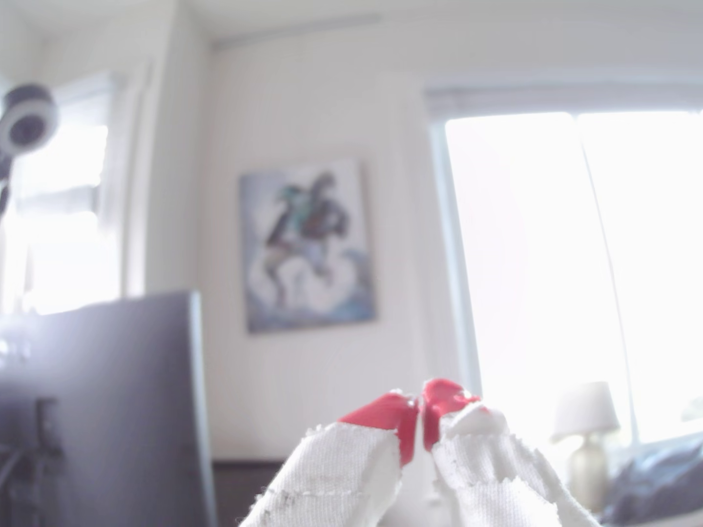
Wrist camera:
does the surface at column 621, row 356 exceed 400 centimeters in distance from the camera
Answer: No.
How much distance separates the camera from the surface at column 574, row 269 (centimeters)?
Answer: ~184.8 centimeters.
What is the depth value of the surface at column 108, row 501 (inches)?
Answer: ~31.6 inches.
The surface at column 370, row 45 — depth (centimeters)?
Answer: ~211.5 centimeters.
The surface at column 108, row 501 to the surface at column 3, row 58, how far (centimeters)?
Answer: ~182.0 centimeters.
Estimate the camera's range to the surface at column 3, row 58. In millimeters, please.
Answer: ~1794 millimeters.
